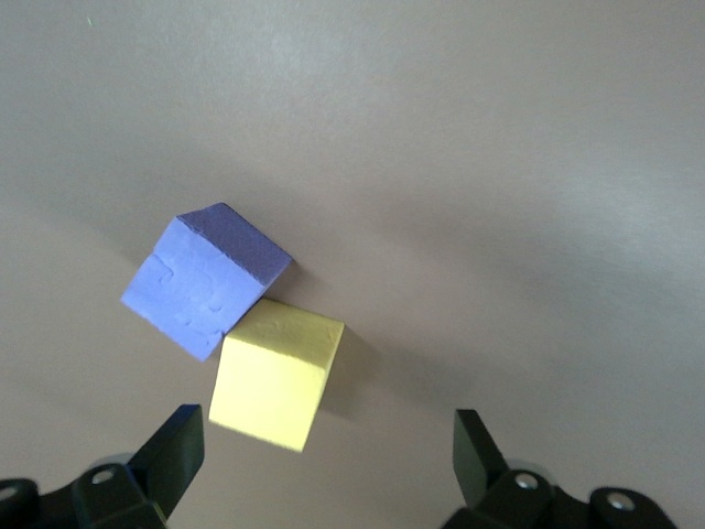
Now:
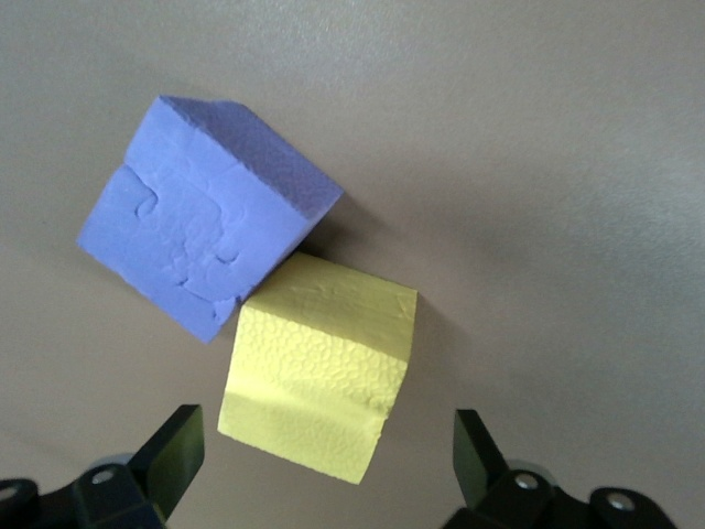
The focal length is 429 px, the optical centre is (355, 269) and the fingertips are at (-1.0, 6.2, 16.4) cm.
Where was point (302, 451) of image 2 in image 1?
[263, 431]
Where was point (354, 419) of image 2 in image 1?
[295, 408]
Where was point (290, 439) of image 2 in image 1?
[255, 423]
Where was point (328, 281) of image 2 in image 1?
[282, 319]
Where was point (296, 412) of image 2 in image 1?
[259, 405]
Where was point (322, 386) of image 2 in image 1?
[275, 387]
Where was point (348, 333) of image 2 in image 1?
[291, 353]
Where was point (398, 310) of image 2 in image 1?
[327, 336]
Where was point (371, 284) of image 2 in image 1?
[311, 320]
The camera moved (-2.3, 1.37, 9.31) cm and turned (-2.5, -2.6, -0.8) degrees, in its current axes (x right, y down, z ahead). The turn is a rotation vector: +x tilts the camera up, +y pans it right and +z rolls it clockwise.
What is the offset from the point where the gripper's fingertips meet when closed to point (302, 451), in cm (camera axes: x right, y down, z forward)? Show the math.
Match in image 1: (263, 431)
Lens distortion: small
Without the rotation = (263, 431) rotated by (2.5, 2.6, 0.8) degrees = (282, 408)
Shift in y = 408 - 451 = -43 px
Pixels from centre = 408 - 269 = 139 px
Depth = (focal length * move down - pixels from centre * move ahead) / shift = (429 * 1.37 - 139 * 9.31) / (-43) = (587.73 - 1294.09) / (-43) = -706.36 / (-43) = 16.4 cm
Right of the camera = (x - centre x) * depth / focal length = (302 - 355) * 16.4 / 429 = -2.0 cm
Down from the camera = (y - centre y) * depth / focal length = (451 - 269) * 16.4 / 429 = 7.0 cm
From the fingertips = (right, down, depth) - fingertips = (-2.0, 7.0, 16.4) - (-1.0, 6.2, 16.4) = (-1.0, 0.8, 0.0) cm
Between the fingers? yes
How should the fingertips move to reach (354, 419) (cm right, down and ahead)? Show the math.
Match in image 1: (295, 408)
Lens distortion: small
Without the rotation = (295, 408) rotated by (2.5, 2.6, 0.8) degrees = (314, 386)
Shift in x = 314 - 354 = -40 px
Pixels from centre = 314 - 355 = -41 px
Depth = (focal length * move right - pixels from centre * move ahead) / shift = (429 * (-2.3) - (-41) * 9.31) / (-40) = (-986.7 - (-381.71)) / (-40) = -604.99 / (-40) = 15.1 cm
Right of the camera = (x - centre x) * depth / focal length = (354 - 355) * 15.1 / 429 = 0.0 cm
Down from the camera = (y - centre y) * depth / focal length = (419 - 269) * 15.1 / 429 = 5.3 cm
From the fingertips = (right, down, depth) - fingertips = (0.0, 5.3, 15.1) - (-1.0, 6.2, 16.4) = (1.0, -0.9, -1.3) cm
Between the fingers? maybe
